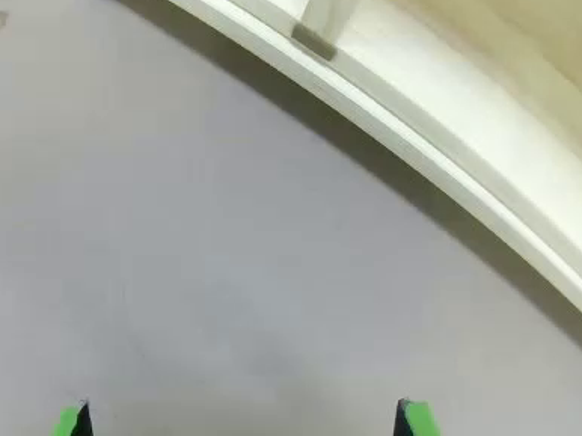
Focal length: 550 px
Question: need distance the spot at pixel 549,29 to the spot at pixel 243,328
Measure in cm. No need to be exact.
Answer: 22 cm

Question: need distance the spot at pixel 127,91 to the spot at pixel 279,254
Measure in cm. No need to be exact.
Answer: 11 cm

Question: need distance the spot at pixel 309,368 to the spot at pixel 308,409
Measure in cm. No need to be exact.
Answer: 2 cm

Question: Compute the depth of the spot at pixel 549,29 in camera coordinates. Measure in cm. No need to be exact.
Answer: 25 cm

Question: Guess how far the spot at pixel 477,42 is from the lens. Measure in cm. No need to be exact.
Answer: 24 cm

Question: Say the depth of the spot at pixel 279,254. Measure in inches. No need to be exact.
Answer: 10 in

